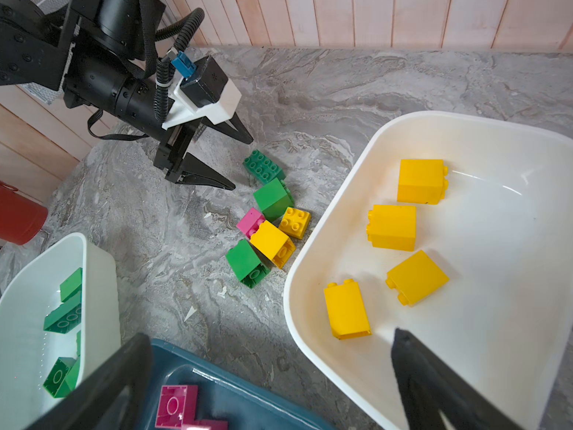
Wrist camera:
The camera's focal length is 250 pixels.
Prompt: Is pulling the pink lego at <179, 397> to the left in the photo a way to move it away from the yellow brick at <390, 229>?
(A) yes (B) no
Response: (A) yes

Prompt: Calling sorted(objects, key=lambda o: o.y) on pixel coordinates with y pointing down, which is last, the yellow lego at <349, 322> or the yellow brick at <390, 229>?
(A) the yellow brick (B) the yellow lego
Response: (B) the yellow lego

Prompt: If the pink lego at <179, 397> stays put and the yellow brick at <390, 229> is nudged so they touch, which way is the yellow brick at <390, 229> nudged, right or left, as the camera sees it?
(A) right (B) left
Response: (B) left

